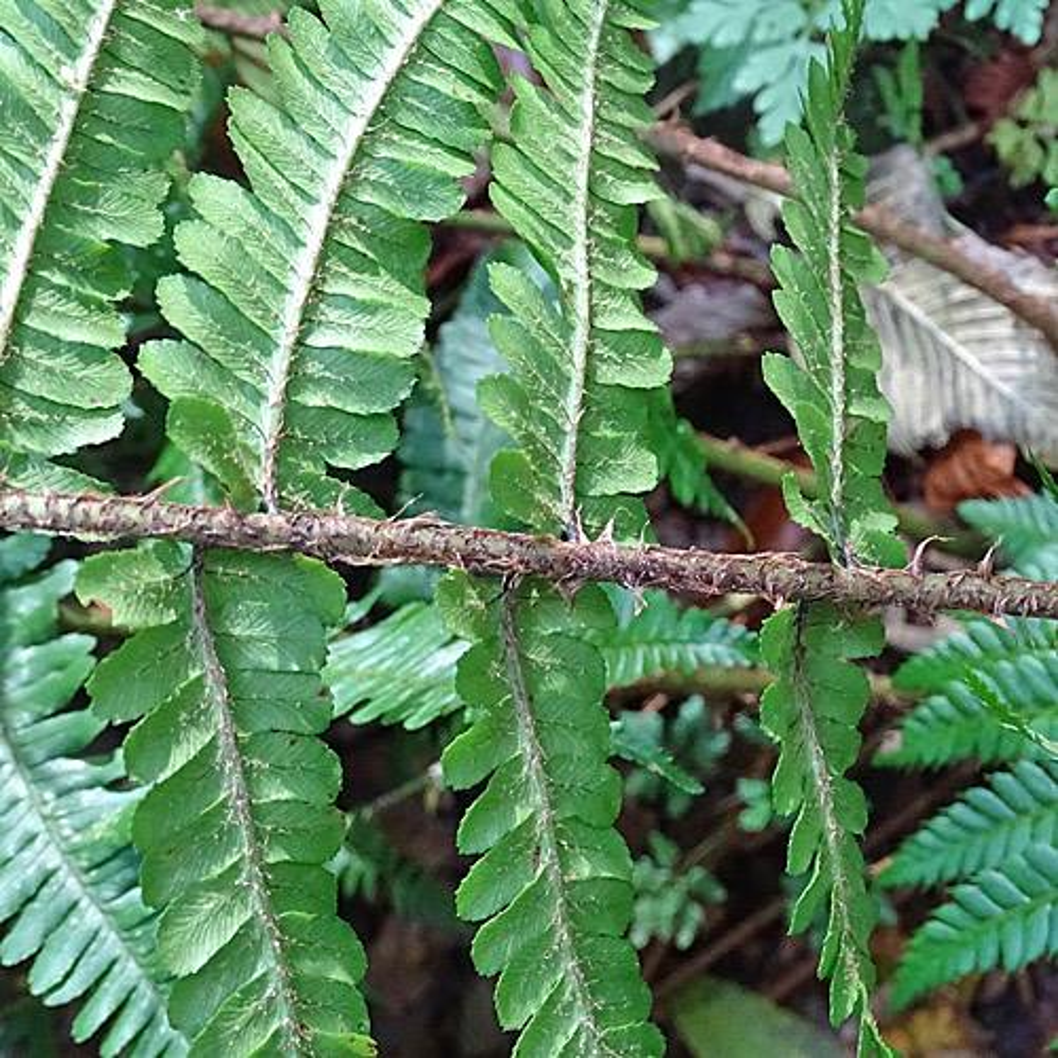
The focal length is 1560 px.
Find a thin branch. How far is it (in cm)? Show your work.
Position in the image: (811, 487)
Endpoints: (699, 439), (978, 546)
Size in the image = √((978 − 699)² + (546 − 439)²) = 299 px
Real size ≈ 6.3 cm
Depth = focal length × real size ÷ size in the image = 1560 × 6.3 ÷ 299 = 32.9 cm
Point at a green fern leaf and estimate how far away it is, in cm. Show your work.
Position in the image: (824, 790)
Endpoints: (807, 608), (862, 1052)
Size in the image = √((862 − 807)² + (1052 − 608)²) = 447 px
Real size ≈ 6.2 cm
Depth = focal length × real size ÷ size in the image = 1560 × 6.2 ÷ 447 = 21.6 cm
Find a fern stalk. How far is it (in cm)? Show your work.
Position in the image: (246, 819)
Endpoints: (195, 549), (297, 1052)
Size in the image = √((297 − 195)² + (1052 − 549)²) = 513 px
Real size ≈ 6.9 cm
Depth = focal length × real size ÷ size in the image = 1560 × 6.9 ÷ 513 = 21.0 cm
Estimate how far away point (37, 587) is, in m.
0.278
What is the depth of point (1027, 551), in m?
0.293
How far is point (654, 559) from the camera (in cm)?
21.7
